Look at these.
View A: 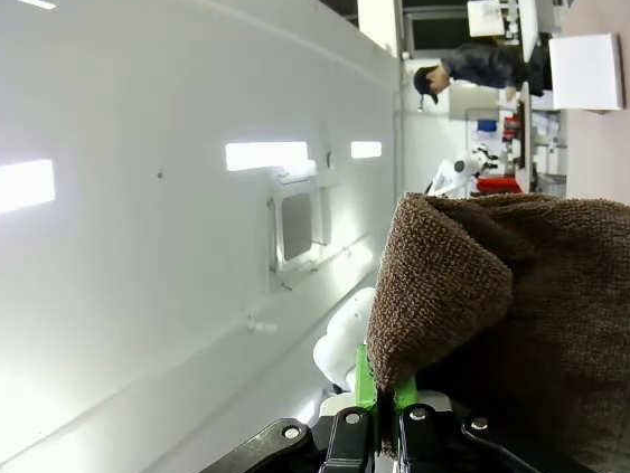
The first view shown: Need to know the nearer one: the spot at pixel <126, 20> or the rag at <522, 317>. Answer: rag at <522, 317>
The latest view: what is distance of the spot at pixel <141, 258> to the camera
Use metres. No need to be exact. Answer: 1.9
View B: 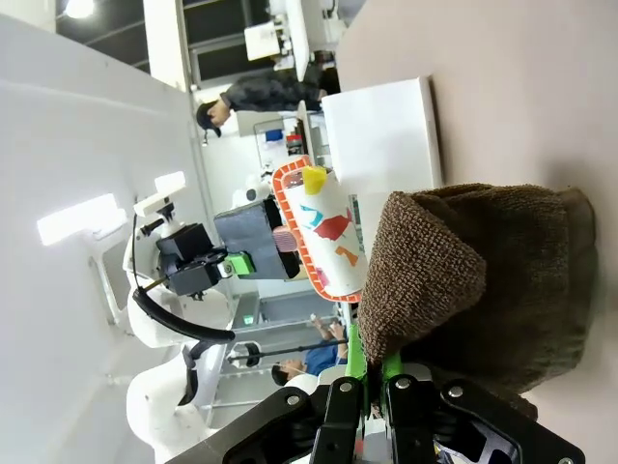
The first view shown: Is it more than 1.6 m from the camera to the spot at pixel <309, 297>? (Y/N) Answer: Y
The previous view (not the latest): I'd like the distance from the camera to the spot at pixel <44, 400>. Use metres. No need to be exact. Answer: 1.4
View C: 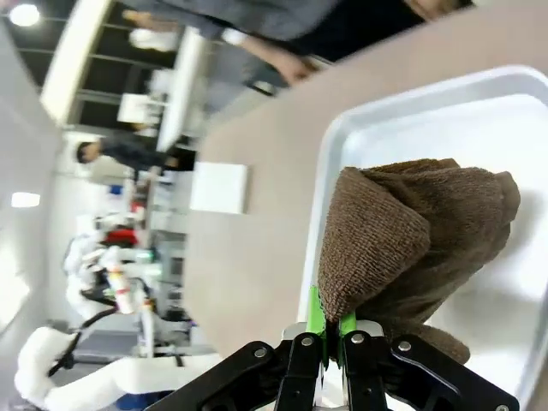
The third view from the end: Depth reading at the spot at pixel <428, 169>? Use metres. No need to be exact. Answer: 5.6
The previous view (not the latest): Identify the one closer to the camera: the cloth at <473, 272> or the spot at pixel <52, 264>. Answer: cloth at <473, 272>
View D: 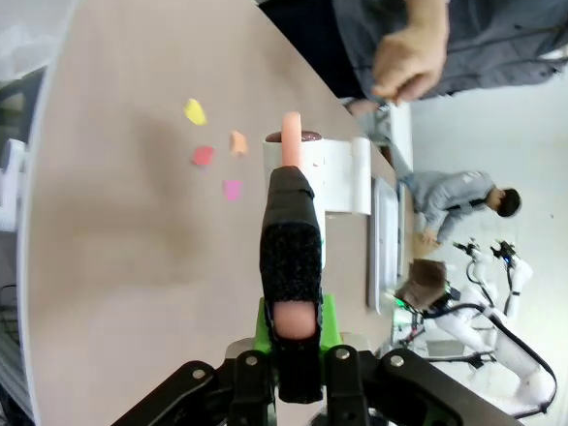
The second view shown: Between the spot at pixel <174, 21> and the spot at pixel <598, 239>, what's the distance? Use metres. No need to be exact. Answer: 5.7
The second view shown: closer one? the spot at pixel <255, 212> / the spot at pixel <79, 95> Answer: spot at pixel <255, 212>
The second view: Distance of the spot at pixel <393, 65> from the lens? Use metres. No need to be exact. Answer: 0.4
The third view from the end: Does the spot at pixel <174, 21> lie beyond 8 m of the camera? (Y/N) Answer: N
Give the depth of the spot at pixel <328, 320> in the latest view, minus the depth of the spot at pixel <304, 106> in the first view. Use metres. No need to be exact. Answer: -3.2
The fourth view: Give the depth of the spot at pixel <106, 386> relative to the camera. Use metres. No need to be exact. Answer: 0.2
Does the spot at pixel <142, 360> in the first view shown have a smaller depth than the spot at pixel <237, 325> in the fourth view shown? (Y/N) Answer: N
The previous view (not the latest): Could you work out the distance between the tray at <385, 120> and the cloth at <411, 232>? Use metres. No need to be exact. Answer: 0.3
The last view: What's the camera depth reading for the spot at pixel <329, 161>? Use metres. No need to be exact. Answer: 0.5
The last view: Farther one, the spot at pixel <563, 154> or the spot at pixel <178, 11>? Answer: spot at pixel <563, 154>
